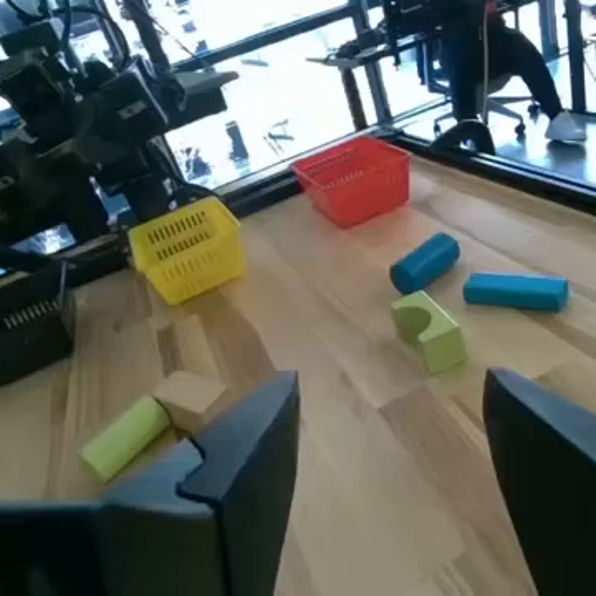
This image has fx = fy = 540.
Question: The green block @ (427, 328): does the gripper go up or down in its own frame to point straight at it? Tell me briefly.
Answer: It's down in the gripper's frame.

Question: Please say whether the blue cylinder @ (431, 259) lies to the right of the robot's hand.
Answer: Yes.

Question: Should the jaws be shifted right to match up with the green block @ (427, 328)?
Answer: Yes.

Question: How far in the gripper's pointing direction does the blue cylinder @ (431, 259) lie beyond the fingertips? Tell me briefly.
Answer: 352 mm in the pointing direction.

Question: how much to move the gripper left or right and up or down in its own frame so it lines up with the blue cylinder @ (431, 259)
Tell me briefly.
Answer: Go 60 mm right and 76 mm down.

